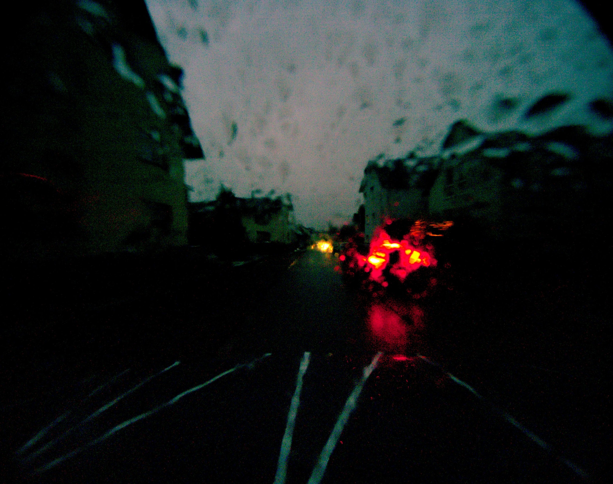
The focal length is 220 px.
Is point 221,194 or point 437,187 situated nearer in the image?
point 221,194

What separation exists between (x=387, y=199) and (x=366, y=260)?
48.9 feet

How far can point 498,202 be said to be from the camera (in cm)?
1143

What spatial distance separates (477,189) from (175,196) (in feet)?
55.7

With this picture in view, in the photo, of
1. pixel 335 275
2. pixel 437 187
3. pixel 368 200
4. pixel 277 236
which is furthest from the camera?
pixel 277 236

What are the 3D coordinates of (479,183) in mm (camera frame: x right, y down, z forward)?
(10171, -3587, 12707)

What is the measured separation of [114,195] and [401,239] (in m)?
16.7

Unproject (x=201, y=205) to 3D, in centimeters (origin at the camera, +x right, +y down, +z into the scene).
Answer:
(-1848, -675, 3743)

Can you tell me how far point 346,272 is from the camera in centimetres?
1001

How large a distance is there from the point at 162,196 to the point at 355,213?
48.8 metres

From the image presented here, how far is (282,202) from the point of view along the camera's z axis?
32.2 meters

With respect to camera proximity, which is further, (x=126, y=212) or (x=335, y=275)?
(x=335, y=275)

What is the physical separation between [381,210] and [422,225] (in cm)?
1000

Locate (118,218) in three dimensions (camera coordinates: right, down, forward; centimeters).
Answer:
(-624, -84, 709)

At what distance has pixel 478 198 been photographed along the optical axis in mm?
12921

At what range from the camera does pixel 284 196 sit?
36.2 metres

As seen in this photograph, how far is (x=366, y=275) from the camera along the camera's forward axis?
693 cm

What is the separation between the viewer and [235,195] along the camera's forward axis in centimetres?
1646

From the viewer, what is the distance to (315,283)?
853cm

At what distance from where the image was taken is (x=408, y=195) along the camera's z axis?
19864mm

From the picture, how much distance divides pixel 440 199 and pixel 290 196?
2373cm

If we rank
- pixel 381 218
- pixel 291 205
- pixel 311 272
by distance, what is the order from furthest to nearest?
pixel 291 205 > pixel 381 218 > pixel 311 272
